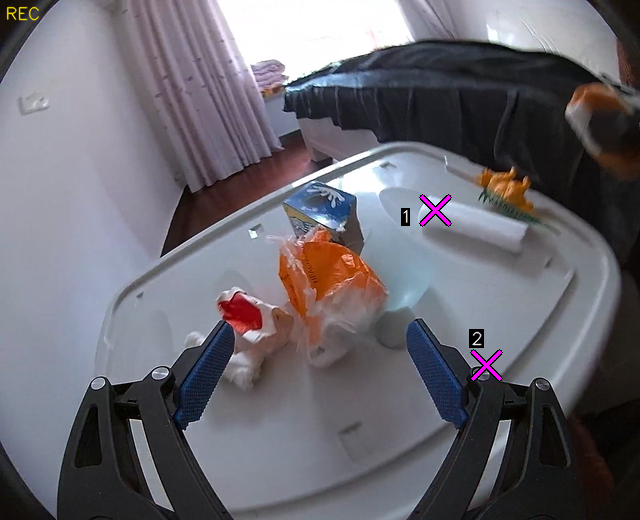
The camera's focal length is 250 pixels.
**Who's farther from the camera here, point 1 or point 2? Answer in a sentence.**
Point 1 sits farther back.

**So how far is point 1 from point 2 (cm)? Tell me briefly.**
Roughly 16.2 centimeters in a straight line.

